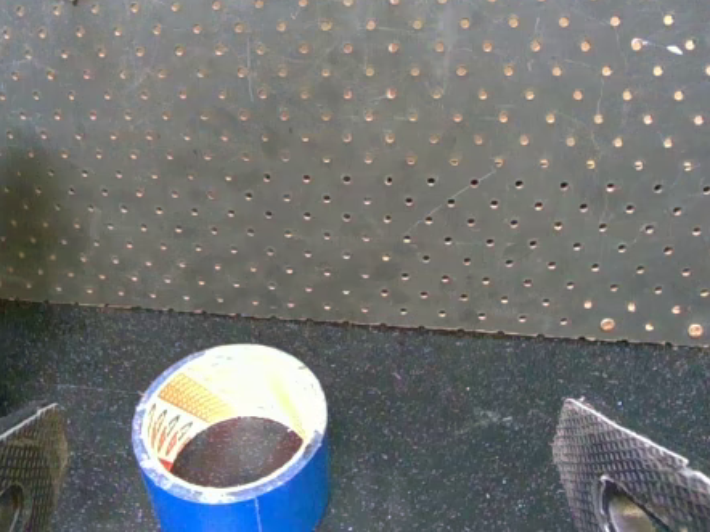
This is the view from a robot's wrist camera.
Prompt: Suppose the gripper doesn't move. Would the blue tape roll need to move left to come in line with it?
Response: No.

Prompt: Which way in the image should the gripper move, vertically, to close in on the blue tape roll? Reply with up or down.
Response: Down.

